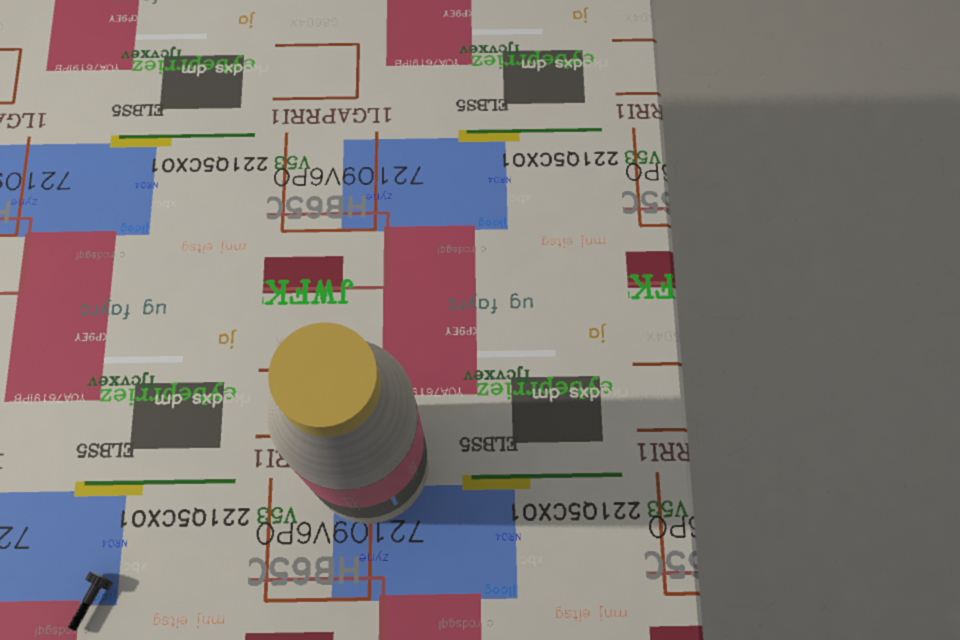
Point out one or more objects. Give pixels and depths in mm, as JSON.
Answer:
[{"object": "bolt", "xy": [89, 597], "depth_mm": 400}]

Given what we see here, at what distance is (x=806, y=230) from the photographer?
3.734ft

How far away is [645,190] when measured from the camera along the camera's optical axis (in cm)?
46.0

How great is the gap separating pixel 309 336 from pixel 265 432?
138 mm

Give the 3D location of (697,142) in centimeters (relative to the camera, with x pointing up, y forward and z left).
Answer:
(19.3, 117.1, -23.7)

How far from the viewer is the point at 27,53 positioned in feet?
1.579

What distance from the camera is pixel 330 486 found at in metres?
0.336

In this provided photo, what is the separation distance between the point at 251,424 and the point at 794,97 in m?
0.924

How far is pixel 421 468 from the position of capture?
392 millimetres

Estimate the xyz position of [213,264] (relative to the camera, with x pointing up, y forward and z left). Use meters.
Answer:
(0.023, 0.449, 0.111)

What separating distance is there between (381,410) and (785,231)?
90.3cm

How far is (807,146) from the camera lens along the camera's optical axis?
3.836 feet

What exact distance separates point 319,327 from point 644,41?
25.2cm

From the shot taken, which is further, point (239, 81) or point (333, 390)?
point (239, 81)

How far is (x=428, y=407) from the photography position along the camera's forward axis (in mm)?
430

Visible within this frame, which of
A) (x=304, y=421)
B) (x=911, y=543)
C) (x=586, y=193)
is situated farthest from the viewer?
(x=911, y=543)

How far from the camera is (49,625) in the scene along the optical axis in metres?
0.404

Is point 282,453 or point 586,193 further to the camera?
point 586,193
